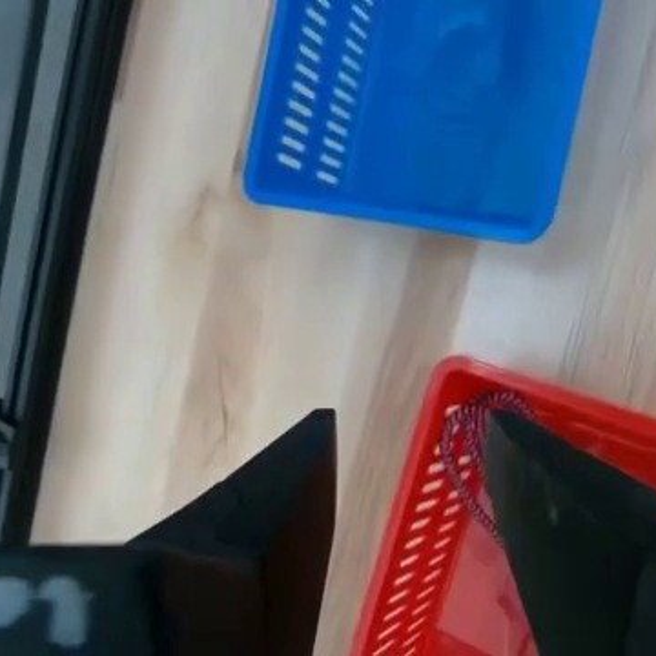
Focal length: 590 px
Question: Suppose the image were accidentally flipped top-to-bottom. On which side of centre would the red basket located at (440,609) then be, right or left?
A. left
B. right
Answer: B

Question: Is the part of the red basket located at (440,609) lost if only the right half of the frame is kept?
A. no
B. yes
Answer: A

